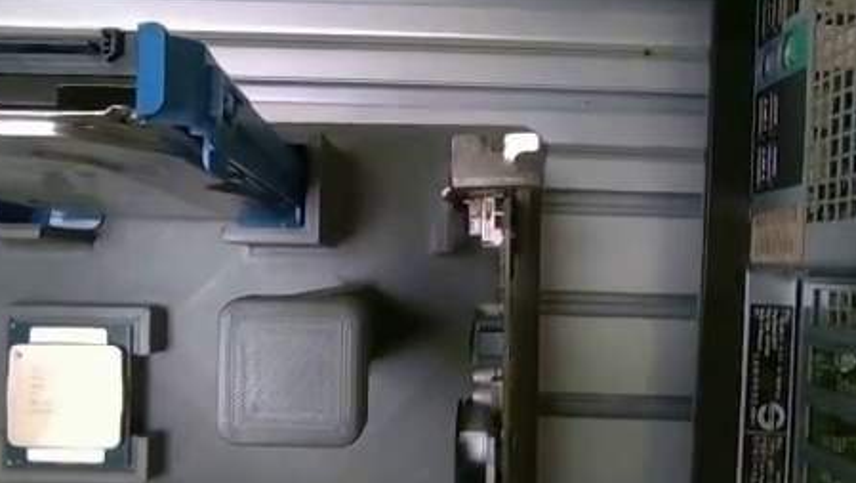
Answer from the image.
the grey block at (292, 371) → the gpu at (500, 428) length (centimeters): 8.9
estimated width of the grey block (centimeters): 2.9
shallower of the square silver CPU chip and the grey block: grey block
